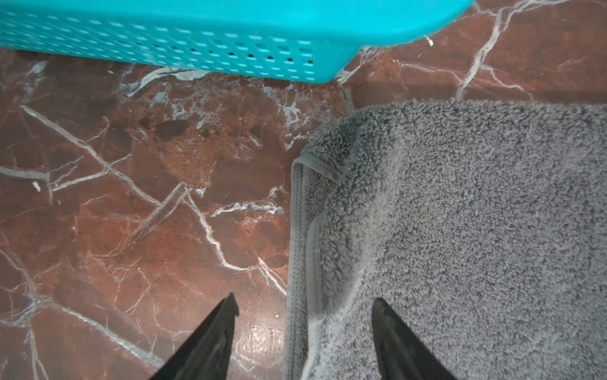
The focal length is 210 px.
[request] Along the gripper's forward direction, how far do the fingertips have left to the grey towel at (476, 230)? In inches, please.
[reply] 1.9
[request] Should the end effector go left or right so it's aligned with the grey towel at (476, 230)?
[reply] right
